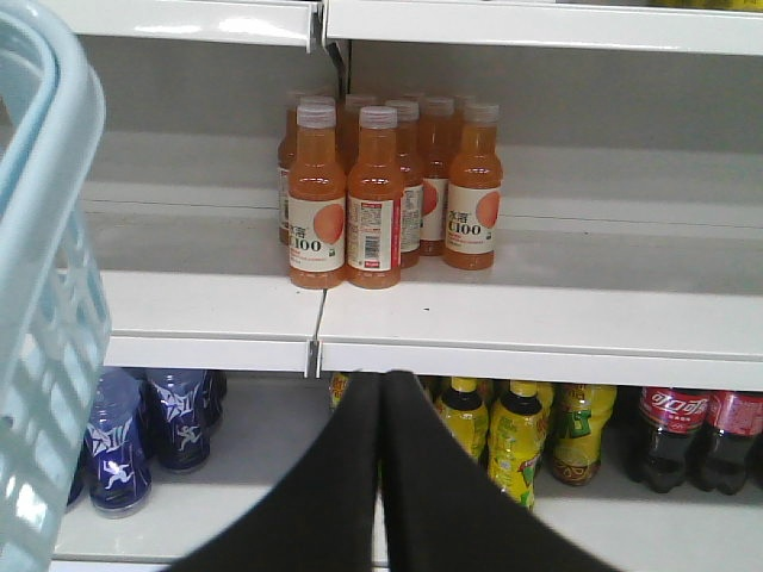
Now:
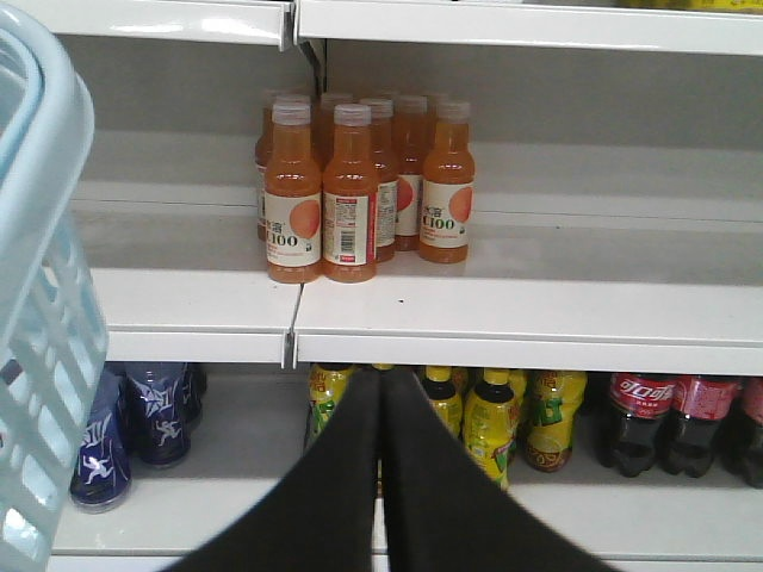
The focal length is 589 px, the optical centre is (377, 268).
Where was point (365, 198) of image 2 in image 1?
[390, 202]
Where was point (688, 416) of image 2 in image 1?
[722, 431]
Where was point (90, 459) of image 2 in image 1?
[109, 464]
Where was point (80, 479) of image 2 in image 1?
[100, 484]
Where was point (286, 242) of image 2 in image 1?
[310, 247]
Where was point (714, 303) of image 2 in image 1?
[753, 315]
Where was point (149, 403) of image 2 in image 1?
[170, 407]
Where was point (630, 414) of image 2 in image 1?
[661, 428]
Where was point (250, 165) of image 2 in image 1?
[273, 167]
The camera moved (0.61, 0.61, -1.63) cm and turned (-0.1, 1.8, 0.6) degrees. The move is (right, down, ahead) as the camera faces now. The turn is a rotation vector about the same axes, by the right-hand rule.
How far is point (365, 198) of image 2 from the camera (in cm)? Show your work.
In image 1: (390, 202)
Lens distortion: small
Without the rotation = (390, 202) rotated by (0.1, -1.8, -0.6) degrees = (371, 201)
Disparity in x = 371 − 365 = 6 px, too small to triangulate
Depth ≈ 65.2 cm
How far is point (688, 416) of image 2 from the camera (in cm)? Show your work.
In image 1: (722, 431)
Lens distortion: small
Without the rotation = (722, 431) rotated by (0.1, -1.8, -0.6) degrees = (699, 424)
Disparity in x = 699 − 688 = 11 px
Pixels from centre = 699 − 377 = 322 px
Depth = (focal length × move right − pixels from centre × move ahead) / disparity = (589 × 0.61 − 322 × (-1.63)) / 11 = (359.29 − (-524.86)) / 11 = 884.15 / 11 = 80.4 cm
